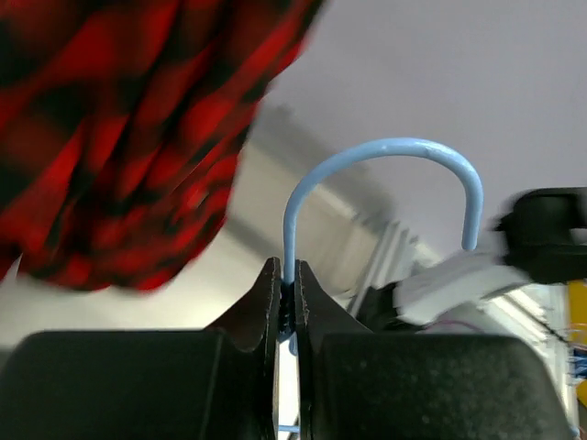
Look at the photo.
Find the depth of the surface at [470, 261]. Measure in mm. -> 458 mm
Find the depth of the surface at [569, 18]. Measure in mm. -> 506 mm
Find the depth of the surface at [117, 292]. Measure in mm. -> 542 mm
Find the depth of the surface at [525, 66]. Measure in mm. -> 561 mm
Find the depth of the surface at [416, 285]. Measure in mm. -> 541 mm
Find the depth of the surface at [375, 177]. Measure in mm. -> 825 mm
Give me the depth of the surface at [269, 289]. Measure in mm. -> 111 mm
